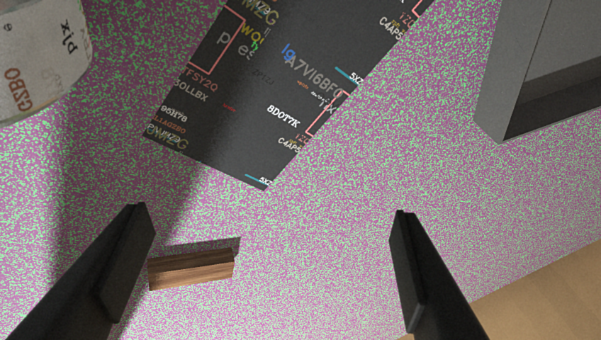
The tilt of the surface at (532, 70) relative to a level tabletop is 0 degrees.
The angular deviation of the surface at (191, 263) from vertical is 0 degrees.
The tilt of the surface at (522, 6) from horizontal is 90 degrees.
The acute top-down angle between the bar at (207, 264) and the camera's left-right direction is 13 degrees.
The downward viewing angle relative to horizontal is 42 degrees.
